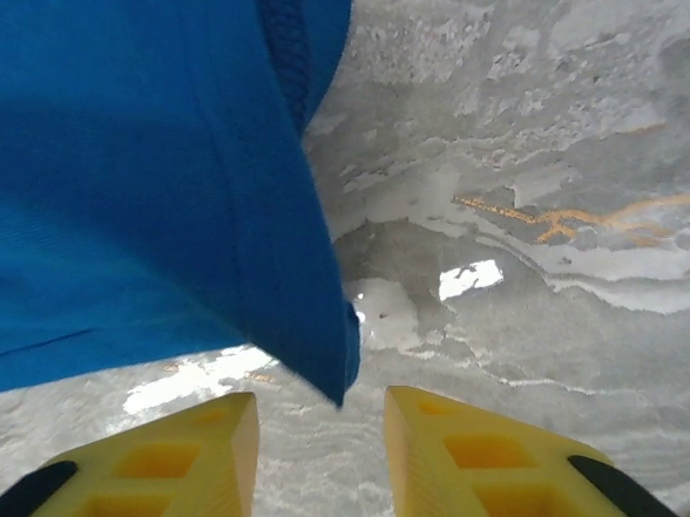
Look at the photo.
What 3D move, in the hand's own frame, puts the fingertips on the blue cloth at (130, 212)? Go 3.9 centimetres to the left, 3.6 centimetres up and 1.9 centimetres forward.
